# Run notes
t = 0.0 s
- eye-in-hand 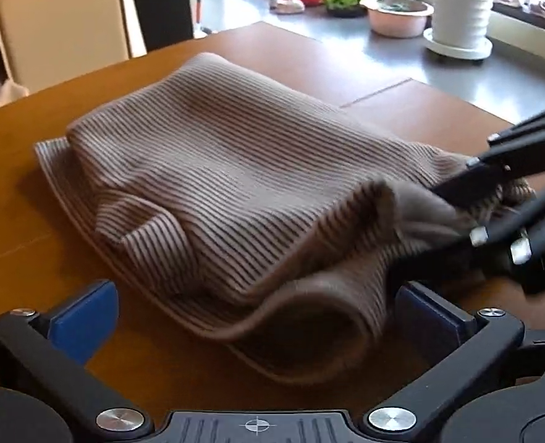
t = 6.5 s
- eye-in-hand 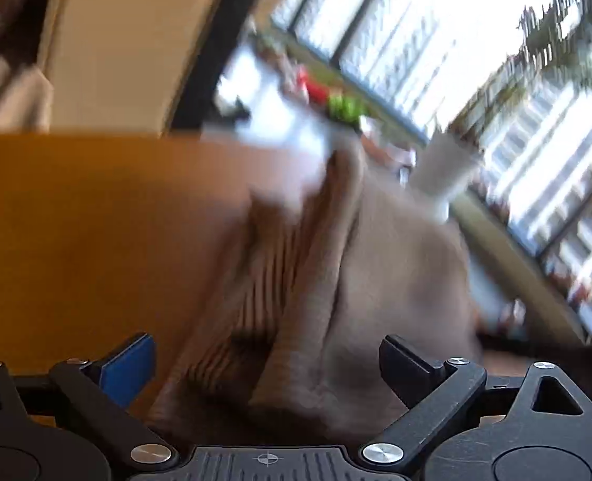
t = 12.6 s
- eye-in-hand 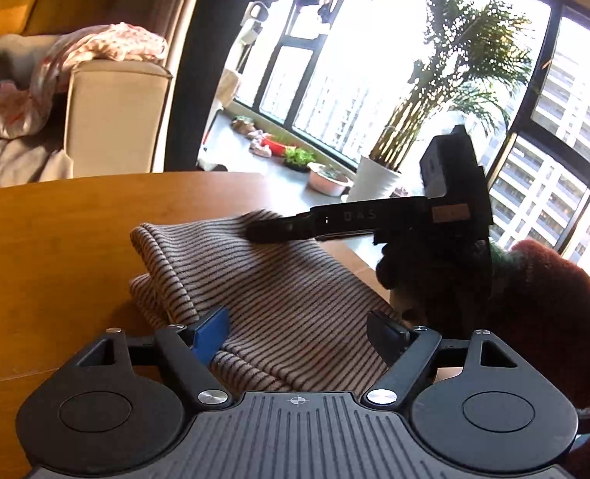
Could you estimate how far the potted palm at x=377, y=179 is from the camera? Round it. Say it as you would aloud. One hundred seventy-nine centimetres.
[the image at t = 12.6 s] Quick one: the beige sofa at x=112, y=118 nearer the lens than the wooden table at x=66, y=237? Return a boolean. False
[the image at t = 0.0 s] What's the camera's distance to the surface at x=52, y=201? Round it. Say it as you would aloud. Thirty-two centimetres.
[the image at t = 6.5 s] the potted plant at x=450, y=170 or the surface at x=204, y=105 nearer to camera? The surface at x=204, y=105.
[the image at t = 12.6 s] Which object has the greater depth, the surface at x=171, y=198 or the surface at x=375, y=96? The surface at x=375, y=96.
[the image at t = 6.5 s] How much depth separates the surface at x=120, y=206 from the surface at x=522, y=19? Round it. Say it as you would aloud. One hundred twenty-four centimetres.
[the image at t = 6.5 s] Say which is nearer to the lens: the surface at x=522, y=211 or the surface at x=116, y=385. The surface at x=116, y=385.
